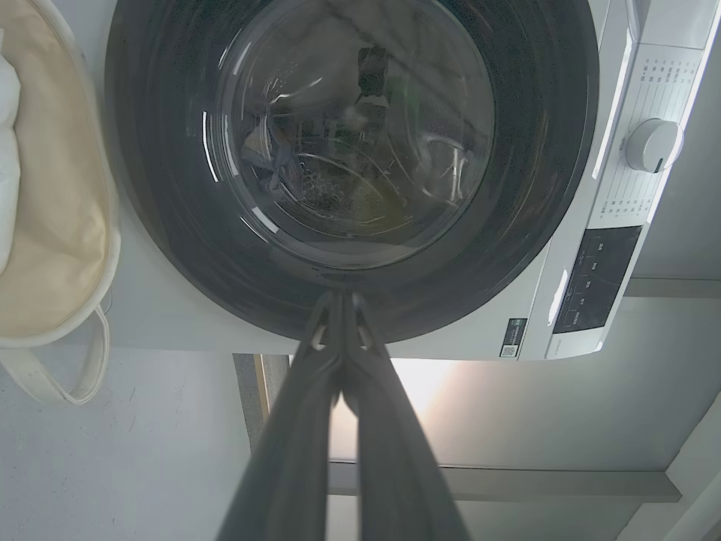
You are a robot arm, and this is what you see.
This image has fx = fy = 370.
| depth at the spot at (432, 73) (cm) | 39.2 |
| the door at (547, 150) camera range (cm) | 38.2 |
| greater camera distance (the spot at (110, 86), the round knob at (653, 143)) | round knob at (653, 143) |
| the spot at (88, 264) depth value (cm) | 38.4 |
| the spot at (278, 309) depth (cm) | 47.1 |
